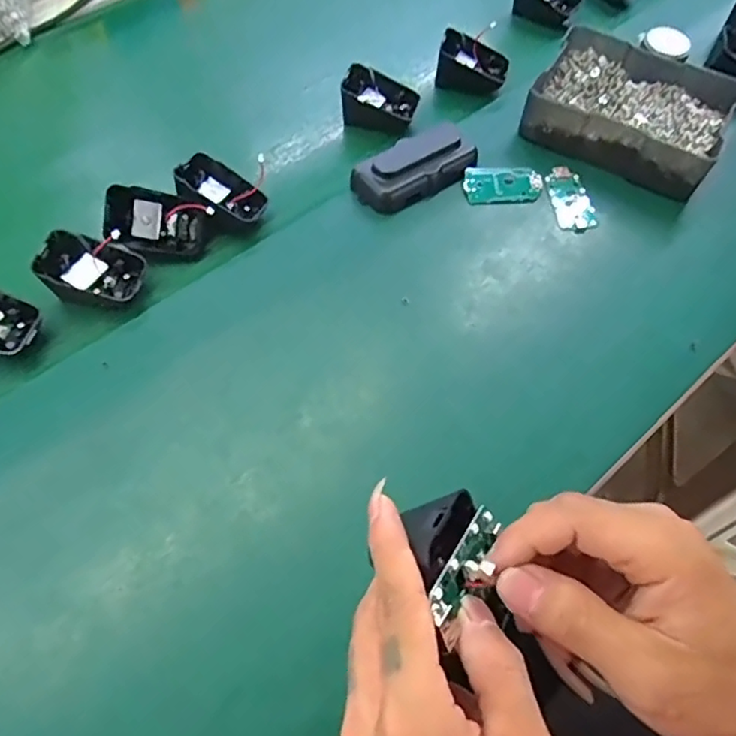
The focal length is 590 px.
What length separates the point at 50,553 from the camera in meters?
0.345

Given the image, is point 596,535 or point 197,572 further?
point 197,572

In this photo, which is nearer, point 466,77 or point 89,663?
point 89,663

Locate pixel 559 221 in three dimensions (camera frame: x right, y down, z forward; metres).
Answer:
(0.158, -0.121, 0.489)

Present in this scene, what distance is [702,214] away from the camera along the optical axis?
50.1cm

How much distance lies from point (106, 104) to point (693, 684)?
0.838 metres

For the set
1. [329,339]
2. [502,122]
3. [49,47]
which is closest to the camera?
[329,339]

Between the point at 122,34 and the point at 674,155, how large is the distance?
0.663 metres

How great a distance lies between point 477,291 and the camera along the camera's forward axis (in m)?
0.451

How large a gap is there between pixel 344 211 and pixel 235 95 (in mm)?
472

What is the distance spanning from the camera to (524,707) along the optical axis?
0.209m

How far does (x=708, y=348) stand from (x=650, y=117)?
0.735ft

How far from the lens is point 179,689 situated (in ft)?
1.035

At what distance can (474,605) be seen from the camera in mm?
234

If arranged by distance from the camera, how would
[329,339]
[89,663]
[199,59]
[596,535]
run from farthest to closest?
1. [199,59]
2. [329,339]
3. [89,663]
4. [596,535]

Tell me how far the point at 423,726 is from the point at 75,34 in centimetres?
81.0

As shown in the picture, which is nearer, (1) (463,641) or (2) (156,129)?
(1) (463,641)

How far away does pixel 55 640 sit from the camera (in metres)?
0.324

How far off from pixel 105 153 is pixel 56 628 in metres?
0.640

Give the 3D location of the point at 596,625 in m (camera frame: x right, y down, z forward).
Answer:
(0.082, 0.093, 0.213)

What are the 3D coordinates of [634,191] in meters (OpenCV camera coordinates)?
(0.228, -0.151, 0.505)

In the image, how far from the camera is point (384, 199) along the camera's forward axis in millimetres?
475

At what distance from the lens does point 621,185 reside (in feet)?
1.660
